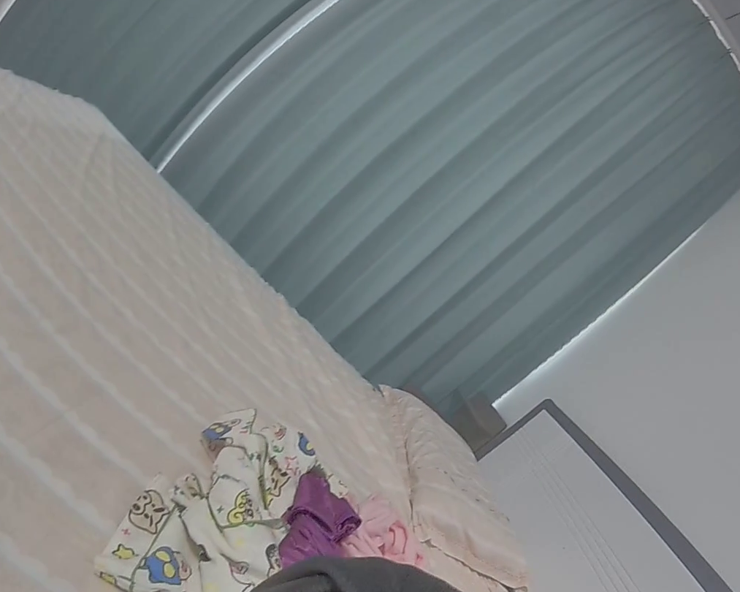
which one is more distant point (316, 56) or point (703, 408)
Point (316, 56).
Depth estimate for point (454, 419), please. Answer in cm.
158 cm.
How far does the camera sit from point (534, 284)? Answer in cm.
160 cm.
